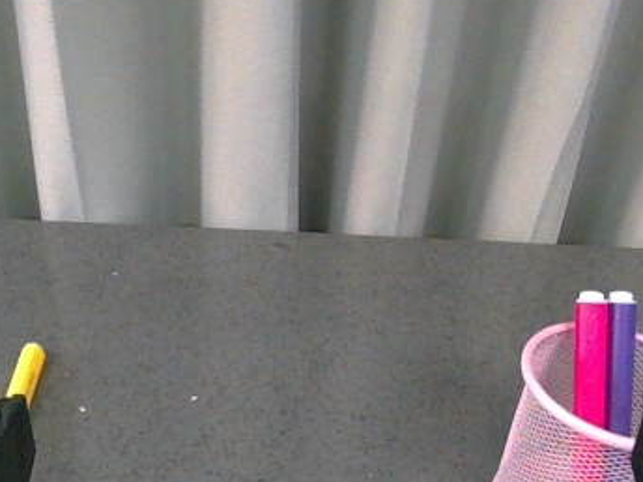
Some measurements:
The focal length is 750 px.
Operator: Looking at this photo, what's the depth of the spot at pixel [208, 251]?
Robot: Roughly 62.6 cm
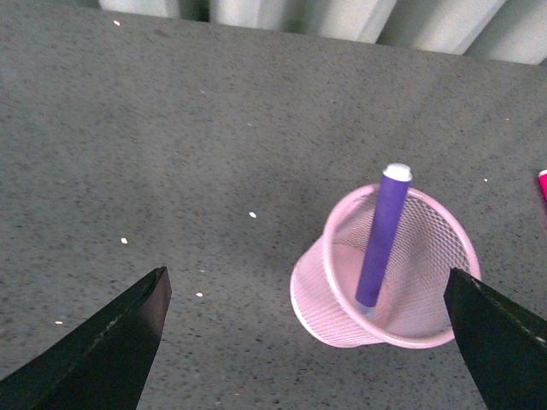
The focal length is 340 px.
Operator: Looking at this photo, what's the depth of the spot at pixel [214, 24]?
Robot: Roughly 37.5 cm
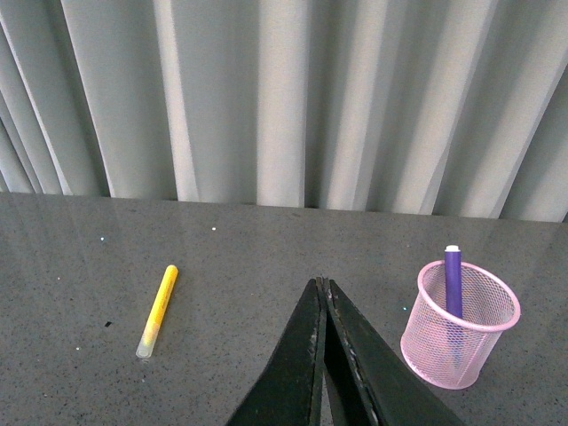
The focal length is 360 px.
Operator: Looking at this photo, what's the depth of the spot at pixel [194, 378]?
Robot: Roughly 34.6 cm
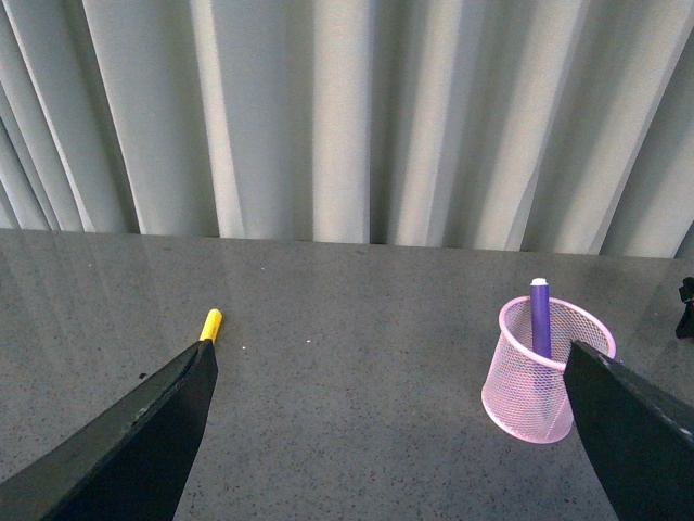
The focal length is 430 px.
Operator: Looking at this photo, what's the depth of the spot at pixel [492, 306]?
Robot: Roughly 54.4 cm
